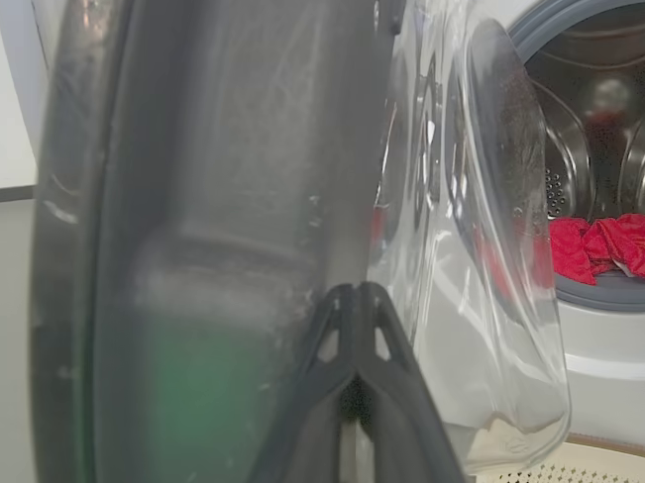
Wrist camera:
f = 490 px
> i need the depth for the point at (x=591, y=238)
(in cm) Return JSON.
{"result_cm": 53.0}
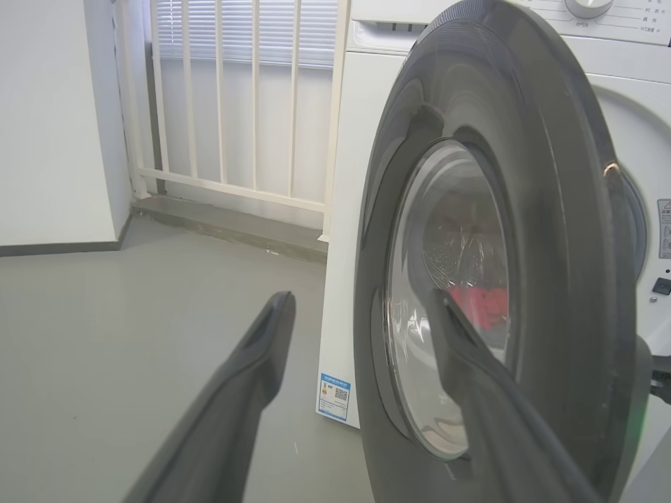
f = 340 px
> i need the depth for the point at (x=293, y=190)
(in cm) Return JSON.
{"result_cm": 143.3}
